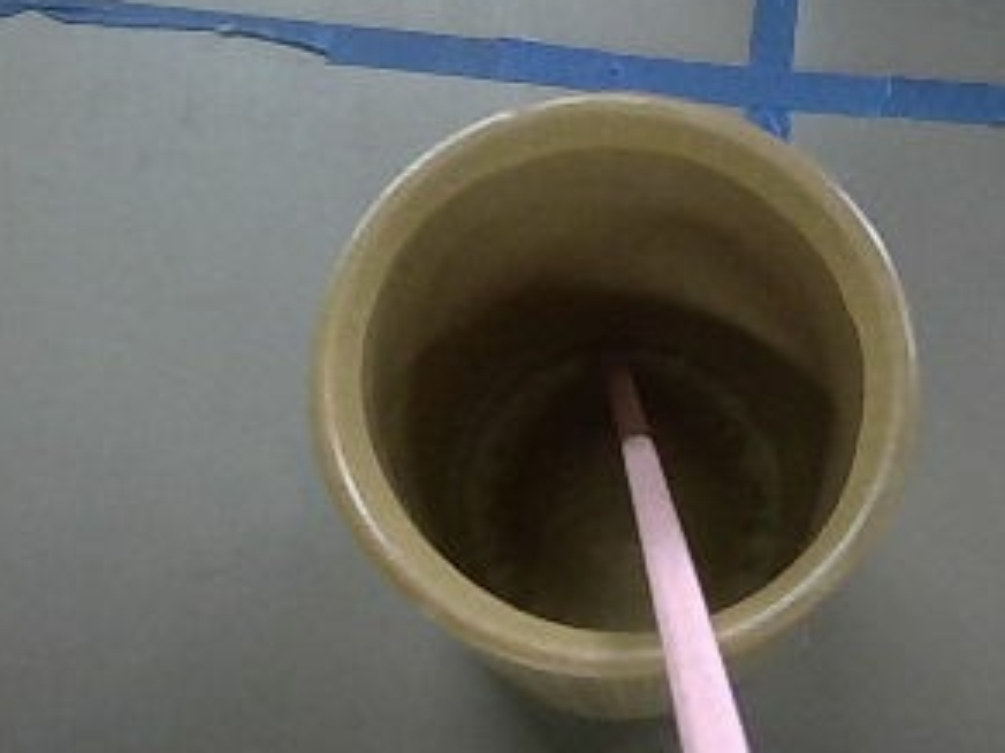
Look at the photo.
the depth at the cylinder at (578, 229)?
a: 49.9 cm b: 25.0 cm
b
Could a parallel gripper set to 20 cm close around the cylinder at (578, 229)?
a: Yes b: No
a
